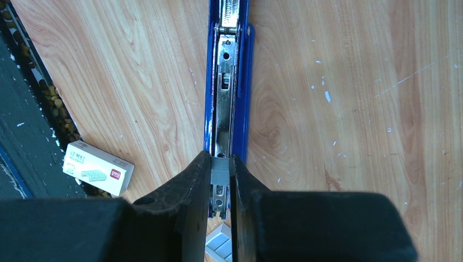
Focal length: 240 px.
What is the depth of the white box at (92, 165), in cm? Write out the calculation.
Actual span: about 5.7 cm
Opposite edges: (66, 153), (129, 182)
Apparent span = sqrt((129 - 66)^2 + (182 - 153)^2) = 69 px
Distance from the camera = focal length * actual span / apparent span = 240 * 5.7 / 69 = 19.8 cm
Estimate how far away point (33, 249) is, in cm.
2.9
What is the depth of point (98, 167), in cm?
19.8
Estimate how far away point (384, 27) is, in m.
0.153
